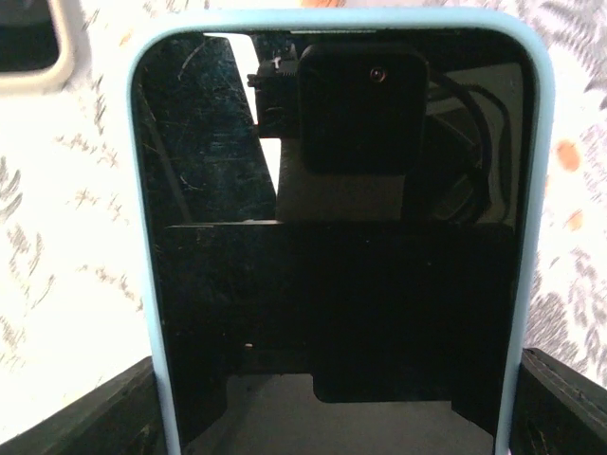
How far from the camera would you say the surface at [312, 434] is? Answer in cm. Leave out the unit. 8.4
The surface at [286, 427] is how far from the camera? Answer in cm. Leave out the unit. 8.5
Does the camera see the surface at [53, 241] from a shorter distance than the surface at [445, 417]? no
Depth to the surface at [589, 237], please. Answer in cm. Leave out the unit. 27.0
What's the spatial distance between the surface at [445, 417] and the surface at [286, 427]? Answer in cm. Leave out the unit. 3.3
